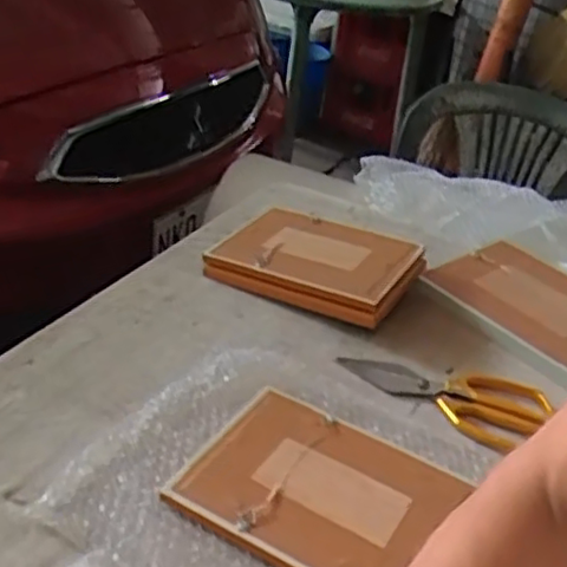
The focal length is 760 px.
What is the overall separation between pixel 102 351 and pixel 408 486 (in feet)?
1.127

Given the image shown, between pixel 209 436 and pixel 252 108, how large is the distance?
1271 millimetres

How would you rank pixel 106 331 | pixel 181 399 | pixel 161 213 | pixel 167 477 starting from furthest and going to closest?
pixel 161 213 → pixel 106 331 → pixel 181 399 → pixel 167 477

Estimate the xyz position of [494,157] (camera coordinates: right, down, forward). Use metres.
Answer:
(0.462, -0.276, 1.646)

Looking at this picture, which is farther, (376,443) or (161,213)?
(161,213)

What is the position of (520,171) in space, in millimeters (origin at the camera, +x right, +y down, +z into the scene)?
(516, -243, 1634)

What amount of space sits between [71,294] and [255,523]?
919 millimetres

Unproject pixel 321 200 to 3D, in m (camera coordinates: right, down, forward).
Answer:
(0.059, -0.128, 1.166)

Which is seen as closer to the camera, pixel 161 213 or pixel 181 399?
pixel 181 399

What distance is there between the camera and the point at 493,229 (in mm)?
1237

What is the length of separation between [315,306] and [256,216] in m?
0.226

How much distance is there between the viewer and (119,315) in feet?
2.855

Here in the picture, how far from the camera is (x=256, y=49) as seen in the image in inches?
82.52

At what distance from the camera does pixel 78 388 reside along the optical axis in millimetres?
754

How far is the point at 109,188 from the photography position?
136.7cm

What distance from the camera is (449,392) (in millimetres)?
803

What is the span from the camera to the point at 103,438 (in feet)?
2.285

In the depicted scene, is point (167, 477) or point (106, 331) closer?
point (167, 477)

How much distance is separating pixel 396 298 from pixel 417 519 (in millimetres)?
321

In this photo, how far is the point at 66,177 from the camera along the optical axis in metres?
1.312

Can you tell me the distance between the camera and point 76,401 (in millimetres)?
740

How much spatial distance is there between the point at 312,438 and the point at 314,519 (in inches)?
3.71

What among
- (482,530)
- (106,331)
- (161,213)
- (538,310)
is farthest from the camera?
(161,213)
